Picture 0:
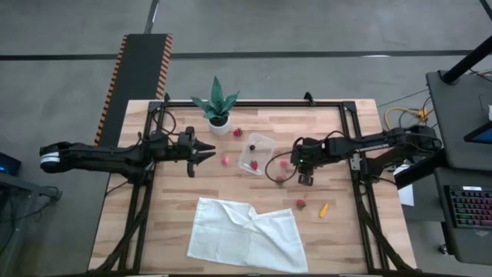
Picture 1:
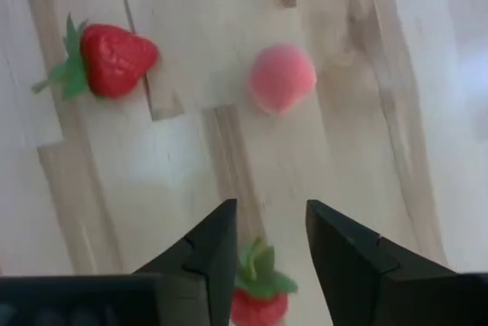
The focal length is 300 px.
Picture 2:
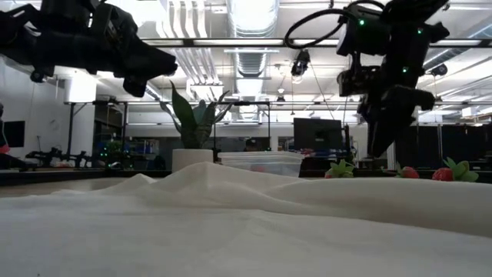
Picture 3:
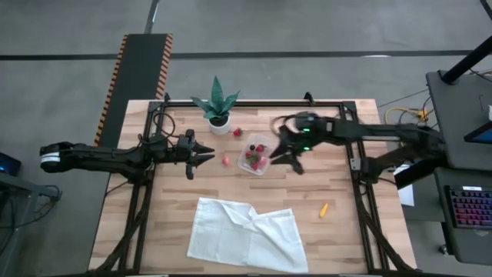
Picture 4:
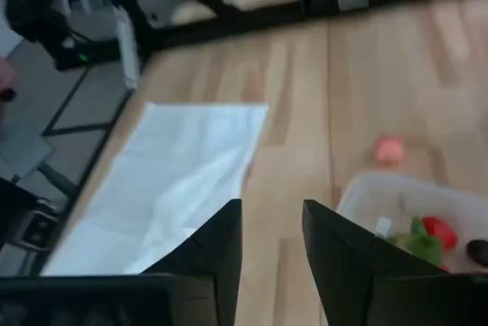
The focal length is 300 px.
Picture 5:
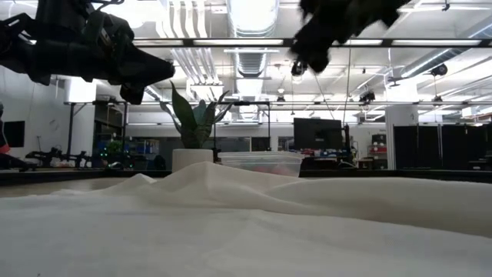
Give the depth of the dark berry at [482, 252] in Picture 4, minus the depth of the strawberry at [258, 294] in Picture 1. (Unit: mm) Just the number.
94
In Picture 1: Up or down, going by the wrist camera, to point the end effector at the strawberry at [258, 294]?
down
